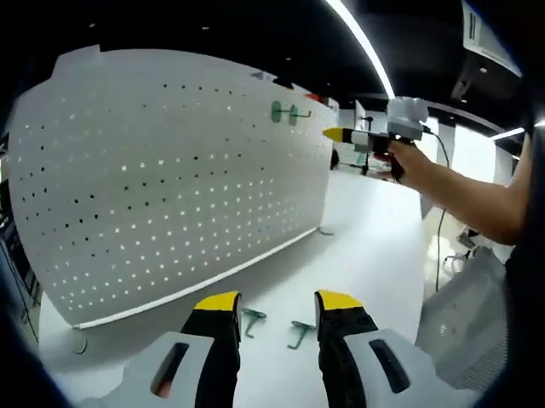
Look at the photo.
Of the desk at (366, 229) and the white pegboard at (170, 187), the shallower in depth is the white pegboard.
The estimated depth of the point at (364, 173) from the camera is 201.8 cm.
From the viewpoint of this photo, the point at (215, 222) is 28.8 cm away.
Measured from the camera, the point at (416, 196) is 118.7 cm away.
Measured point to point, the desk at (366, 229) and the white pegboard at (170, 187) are 59.0 cm apart.
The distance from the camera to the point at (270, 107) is 29.3 cm.
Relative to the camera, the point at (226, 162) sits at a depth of 26.9 cm.
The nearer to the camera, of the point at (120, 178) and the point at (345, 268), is the point at (120, 178).
